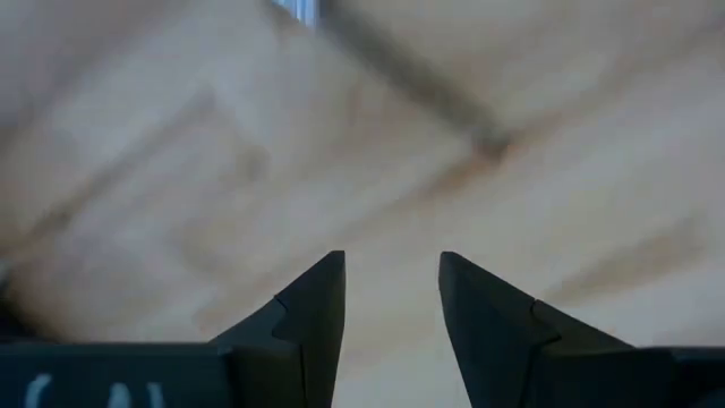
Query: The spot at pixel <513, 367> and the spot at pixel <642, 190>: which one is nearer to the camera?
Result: the spot at pixel <513, 367>
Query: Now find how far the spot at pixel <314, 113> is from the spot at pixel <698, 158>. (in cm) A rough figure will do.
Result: approximately 19 cm
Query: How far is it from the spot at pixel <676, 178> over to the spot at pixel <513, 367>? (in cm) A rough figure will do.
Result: approximately 18 cm
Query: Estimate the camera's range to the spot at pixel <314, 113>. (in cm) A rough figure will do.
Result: approximately 17 cm
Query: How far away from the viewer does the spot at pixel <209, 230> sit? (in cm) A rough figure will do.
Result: approximately 19 cm
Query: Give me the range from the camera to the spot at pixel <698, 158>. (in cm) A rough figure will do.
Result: approximately 18 cm
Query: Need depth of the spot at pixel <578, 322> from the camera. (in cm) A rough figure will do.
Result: approximately 7 cm
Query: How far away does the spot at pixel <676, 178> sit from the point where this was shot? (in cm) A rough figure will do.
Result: approximately 18 cm
